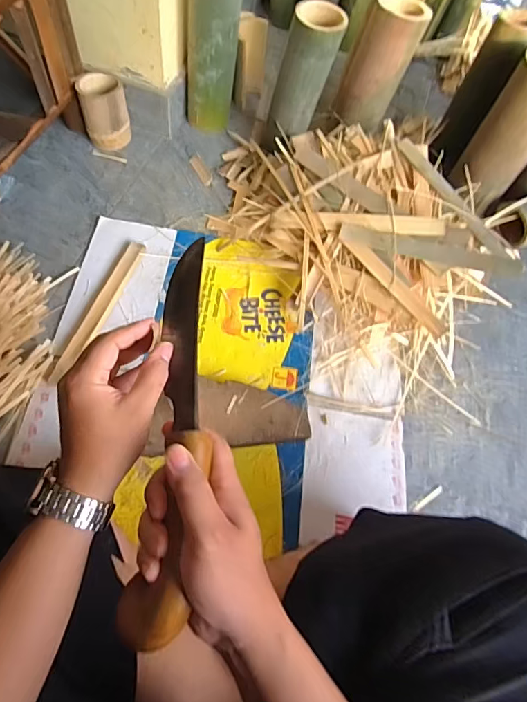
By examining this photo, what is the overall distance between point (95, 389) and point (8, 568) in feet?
0.446

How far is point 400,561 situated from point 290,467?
214 mm

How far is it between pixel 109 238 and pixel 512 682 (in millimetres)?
734

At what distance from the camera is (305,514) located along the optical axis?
0.650 meters

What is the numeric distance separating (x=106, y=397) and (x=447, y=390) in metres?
0.567

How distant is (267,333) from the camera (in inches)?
29.17

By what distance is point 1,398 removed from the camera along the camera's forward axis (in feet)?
2.025

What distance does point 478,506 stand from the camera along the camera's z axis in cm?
69.5

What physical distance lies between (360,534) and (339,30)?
712 millimetres

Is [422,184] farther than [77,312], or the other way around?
[422,184]

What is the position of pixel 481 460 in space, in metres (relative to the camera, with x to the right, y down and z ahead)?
(0.309, 0.151, 0.721)

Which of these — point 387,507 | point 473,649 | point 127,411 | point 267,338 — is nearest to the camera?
point 127,411

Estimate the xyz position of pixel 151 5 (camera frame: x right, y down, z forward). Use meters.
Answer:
(-0.183, -0.566, 0.657)

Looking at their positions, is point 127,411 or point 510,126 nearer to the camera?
point 127,411

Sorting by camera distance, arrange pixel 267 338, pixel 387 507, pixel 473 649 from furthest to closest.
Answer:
pixel 267 338 → pixel 387 507 → pixel 473 649

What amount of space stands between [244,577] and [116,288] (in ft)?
1.735

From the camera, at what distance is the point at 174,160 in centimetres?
86.4

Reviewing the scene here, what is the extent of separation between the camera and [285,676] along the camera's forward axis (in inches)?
12.43

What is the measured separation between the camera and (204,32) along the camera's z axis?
28.60 inches

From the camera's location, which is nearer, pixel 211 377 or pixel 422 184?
pixel 211 377

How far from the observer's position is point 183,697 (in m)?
0.449

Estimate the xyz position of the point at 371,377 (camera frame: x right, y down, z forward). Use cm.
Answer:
(16.2, 3.5, 73.2)

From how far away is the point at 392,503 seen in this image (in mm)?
666
